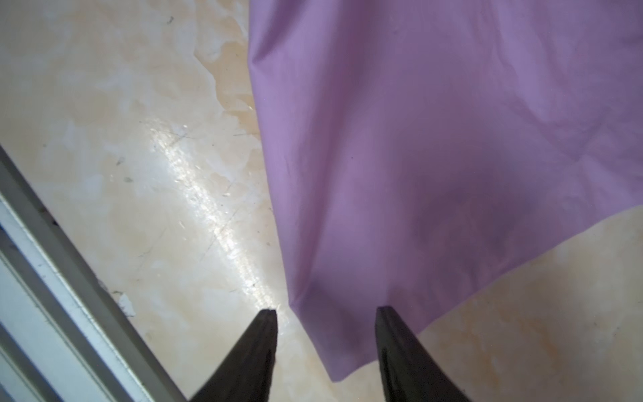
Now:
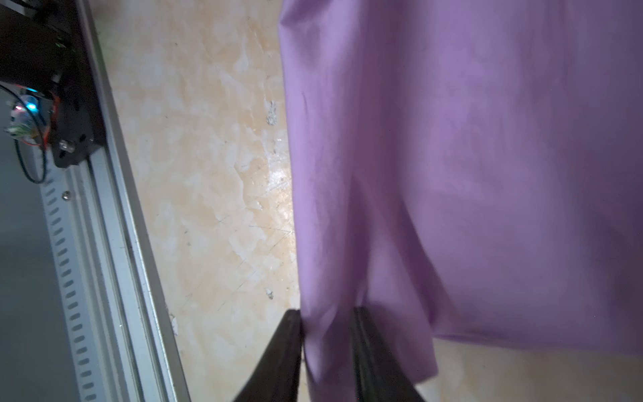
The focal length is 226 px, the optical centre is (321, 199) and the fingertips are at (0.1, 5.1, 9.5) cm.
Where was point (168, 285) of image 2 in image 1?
[99, 252]
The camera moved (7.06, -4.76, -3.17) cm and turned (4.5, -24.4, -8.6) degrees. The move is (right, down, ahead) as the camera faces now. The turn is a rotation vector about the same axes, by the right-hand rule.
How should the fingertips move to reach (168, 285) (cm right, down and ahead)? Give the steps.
In image 1: (99, 252)
Lens distortion: small
Corrected for the turn = (99, 252) rotated by (-4.5, 24.4, 8.6) degrees = (232, 236)
Shift in x = 232 − 168 = 64 px
Pixels from centre = 232 − 321 = -89 px
Depth = (focal length × move right − pixels from centre × move ahead) ÷ shift = (226 × 7.06 − (-89) × (-3.17)) ÷ 64 = (1595.56 − 282.13) ÷ 64 = 1313.43 ÷ 64 = 20.5 cm
Right of the camera ≈ -13.9 cm
Down from the camera ≈ 7.4 cm
From the fingertips = (right, down, depth) − fingertips = (-13.9, 7.4, 20.5) − (0.1, 5.1, 9.5) = (-14.0, 2.3, 11.0) cm
Would the fingertips close on that exact spot? no
